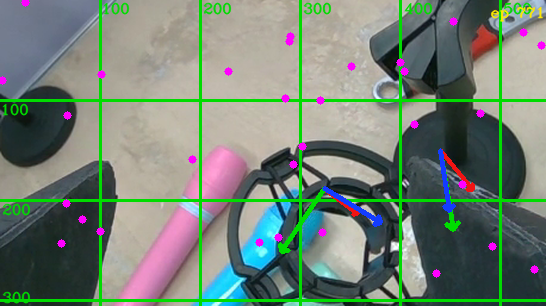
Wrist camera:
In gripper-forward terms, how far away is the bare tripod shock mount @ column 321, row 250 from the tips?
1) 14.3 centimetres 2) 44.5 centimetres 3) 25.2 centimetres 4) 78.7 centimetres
1
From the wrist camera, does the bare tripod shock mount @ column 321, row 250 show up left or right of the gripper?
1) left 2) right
2
